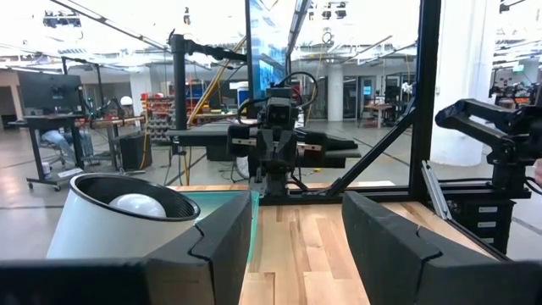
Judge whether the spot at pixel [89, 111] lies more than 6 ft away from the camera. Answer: yes
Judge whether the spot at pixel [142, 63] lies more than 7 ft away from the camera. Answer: yes
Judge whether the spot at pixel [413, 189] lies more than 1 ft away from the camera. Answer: yes
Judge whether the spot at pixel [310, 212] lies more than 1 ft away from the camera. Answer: yes
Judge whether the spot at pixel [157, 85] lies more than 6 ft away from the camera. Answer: yes
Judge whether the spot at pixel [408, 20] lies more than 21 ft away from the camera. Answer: no
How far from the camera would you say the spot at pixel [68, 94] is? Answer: About 11 ft from the camera.
